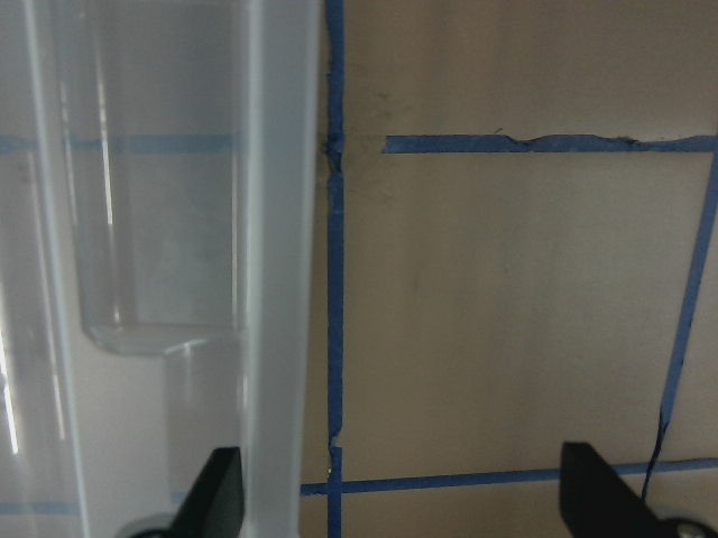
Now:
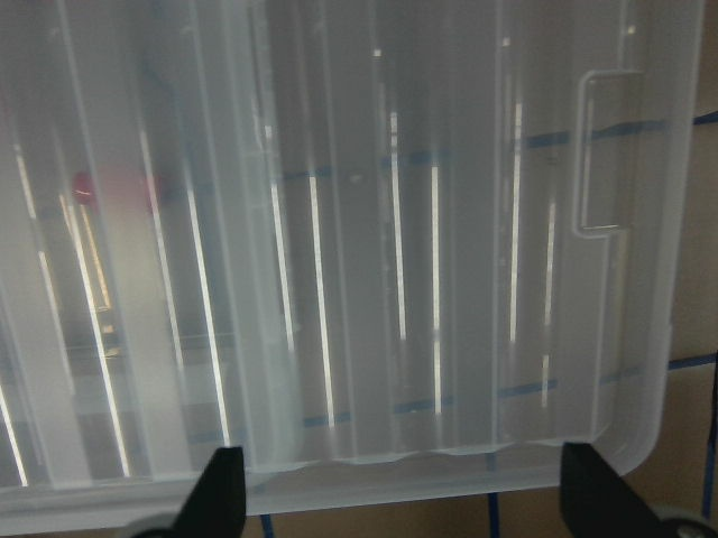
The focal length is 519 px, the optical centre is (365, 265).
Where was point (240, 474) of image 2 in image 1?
on the gripper
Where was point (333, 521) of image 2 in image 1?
out of view
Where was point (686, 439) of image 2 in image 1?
out of view
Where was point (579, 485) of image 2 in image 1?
on the gripper
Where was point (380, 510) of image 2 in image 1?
out of view
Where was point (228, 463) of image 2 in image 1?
on the gripper
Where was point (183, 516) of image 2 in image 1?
on the gripper
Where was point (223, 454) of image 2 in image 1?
on the gripper
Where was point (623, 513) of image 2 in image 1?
on the gripper
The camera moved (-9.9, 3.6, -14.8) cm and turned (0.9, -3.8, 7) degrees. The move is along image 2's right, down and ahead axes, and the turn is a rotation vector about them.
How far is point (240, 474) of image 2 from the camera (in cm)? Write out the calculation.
Match in image 1: it moves with the camera, so can't triangulate
Depth by eye ~ 14.1 cm
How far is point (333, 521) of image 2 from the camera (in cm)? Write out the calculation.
Match in image 1: out of view, so can't triangulate
Depth by eye ~ 54.8 cm
